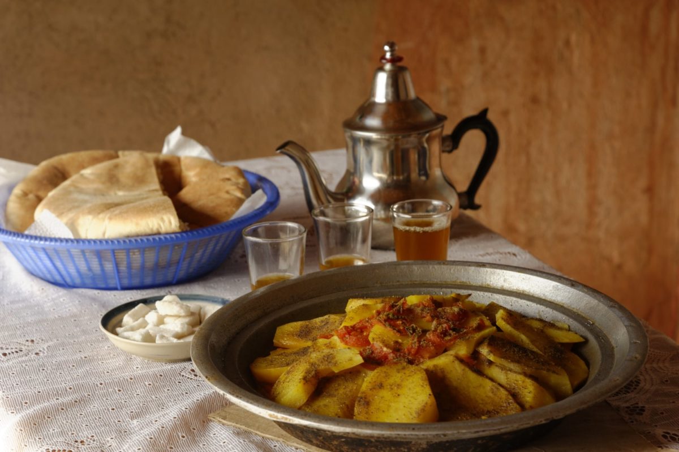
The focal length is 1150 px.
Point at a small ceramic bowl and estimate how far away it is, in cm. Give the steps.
Pixel: (152, 348)
Endpoints: (107, 337), (228, 300)
Size in pixels = sqrt((228 - 107)**2 + (337 - 300)**2) = 127 px
Actual size ~ 11.2 cm
Distance from the camera = focal length * actual size / size in pixels = 1150 * 11.2 / 127 = 101.4 cm
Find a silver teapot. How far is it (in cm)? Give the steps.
Pixel: (394, 152)
Endpoints: (303, 184), (488, 121)
Size in pixels = sqrt((488 - 303)**2 + (184 - 121)**2) = 195 px
Actual size ~ 21.1 cm
Distance from the camera = focal length * actual size / size in pixels = 1150 * 21.1 / 195 = 124.4 cm
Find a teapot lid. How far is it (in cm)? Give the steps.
Pixel: (392, 102)
Endpoints: (387, 42), (396, 133)
Size in pixels = sqrt((396 - 387)**2 + (133 - 42)**2) = 91 px
Actual size ~ 9.8 cm
Distance from the camera = focal length * actual size / size in pixels = 1150 * 9.8 / 91 = 123.8 cm
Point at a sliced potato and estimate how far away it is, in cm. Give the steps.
Pixel: (465, 391)
Endpoints: (420, 365), (518, 412)
Size in pixels = sqrt((518 - 420)**2 + (412 - 365)**2) = 109 px
Actual size ~ 8.2 cm
Distance from the camera = focal length * actual size / size in pixels = 1150 * 8.2 / 109 = 86.5 cm
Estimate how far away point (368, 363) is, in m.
0.90
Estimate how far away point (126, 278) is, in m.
1.17
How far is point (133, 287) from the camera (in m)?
1.19
